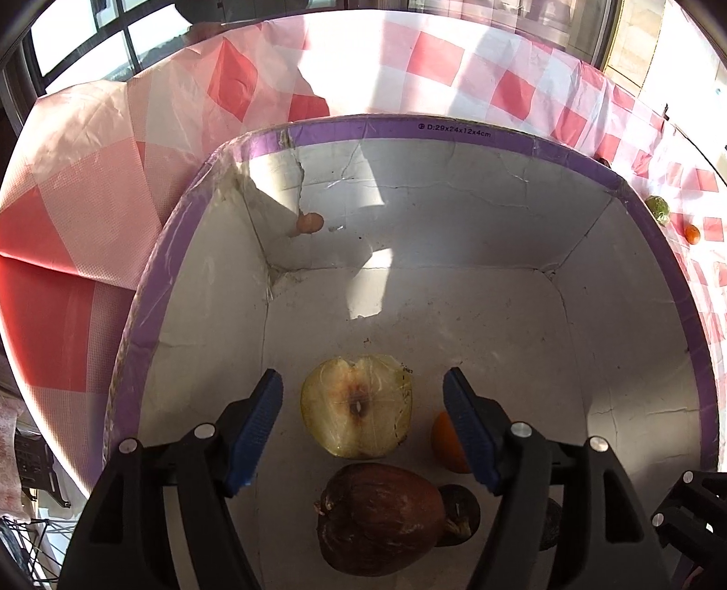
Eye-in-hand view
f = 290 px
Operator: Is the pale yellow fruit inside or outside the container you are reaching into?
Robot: Inside
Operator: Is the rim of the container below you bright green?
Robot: No, the rim is purple.
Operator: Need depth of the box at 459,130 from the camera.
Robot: 128 mm.
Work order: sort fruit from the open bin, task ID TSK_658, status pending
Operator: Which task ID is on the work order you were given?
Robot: The task ID on the work order is TSK_658.
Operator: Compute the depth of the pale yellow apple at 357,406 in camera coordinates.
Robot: 144 mm.
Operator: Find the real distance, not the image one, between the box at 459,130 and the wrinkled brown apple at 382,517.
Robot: 187 mm.
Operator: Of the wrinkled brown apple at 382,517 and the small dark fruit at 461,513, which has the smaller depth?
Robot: The wrinkled brown apple.
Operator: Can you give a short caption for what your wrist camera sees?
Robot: Gripper above assorted fruit in a box
